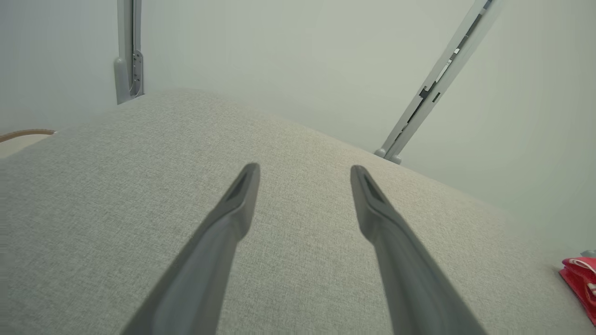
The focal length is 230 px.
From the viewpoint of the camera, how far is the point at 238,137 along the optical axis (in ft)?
1.197

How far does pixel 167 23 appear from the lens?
759mm

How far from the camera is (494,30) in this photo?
631mm

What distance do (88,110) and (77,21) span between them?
0.260 metres

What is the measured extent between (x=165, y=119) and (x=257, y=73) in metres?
0.525

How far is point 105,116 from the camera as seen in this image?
1.073 feet

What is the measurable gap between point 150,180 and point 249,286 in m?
0.158

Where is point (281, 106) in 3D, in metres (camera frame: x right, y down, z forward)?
(-0.062, -0.201, 0.857)

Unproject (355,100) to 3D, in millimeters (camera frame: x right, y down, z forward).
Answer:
(207, -210, 804)

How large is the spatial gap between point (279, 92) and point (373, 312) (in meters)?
0.745

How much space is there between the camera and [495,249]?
357mm

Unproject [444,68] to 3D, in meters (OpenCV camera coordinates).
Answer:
(0.466, -0.290, 0.706)

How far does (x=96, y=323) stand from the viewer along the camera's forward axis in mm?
150

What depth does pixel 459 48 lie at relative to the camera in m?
0.676

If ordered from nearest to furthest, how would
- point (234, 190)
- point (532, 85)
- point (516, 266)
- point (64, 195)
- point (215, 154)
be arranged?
point (234, 190) → point (64, 195) → point (215, 154) → point (516, 266) → point (532, 85)

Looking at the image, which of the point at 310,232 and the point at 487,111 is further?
the point at 487,111

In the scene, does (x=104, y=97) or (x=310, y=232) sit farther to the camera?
(x=104, y=97)

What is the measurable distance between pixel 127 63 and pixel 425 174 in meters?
1.191

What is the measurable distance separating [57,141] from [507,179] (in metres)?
1.244

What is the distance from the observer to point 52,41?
1.586ft

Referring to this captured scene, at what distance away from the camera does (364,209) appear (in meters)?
0.084

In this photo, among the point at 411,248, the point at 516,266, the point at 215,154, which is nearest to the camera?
the point at 411,248
